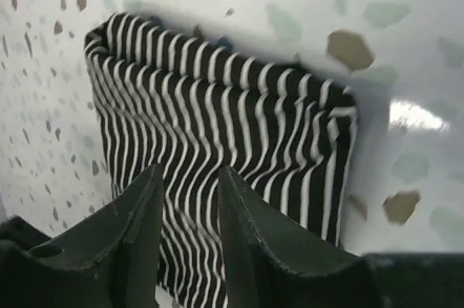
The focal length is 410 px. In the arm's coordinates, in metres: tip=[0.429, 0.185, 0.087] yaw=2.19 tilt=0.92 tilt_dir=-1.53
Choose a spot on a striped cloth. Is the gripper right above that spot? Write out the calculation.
Striped cloth: at (186, 104)
Spot straight below the gripper: (292, 127)
Gap right in the picture ≈ -0.064 m
Gap up in the picture ≈ -0.005 m (measured in the arm's xy plane; from this camera angle, the point appears above the landing spot)
Picture right, in the arm's axes = (cos(yaw), sin(yaw)) = (cos(2.19), sin(2.19)) = (-0.580, 0.814)
Picture up, in the arm's axes = (-sin(yaw), cos(yaw)) = (-0.814, -0.580)
Move = gap right × picture right + gap up × picture up = -0.064 × (-0.580, 0.814) + (-0.005) × (-0.814, -0.580) = (0.041, -0.049) m
Target = tip + move = (0.429, 0.185) + (0.041, -0.049) = (0.470, 0.136) m
Length of the move = √(0.041² + (-0.049)²) = 0.064 m
Lined up (within 0.02 m)? 0.064 ≥ 0.02, so no
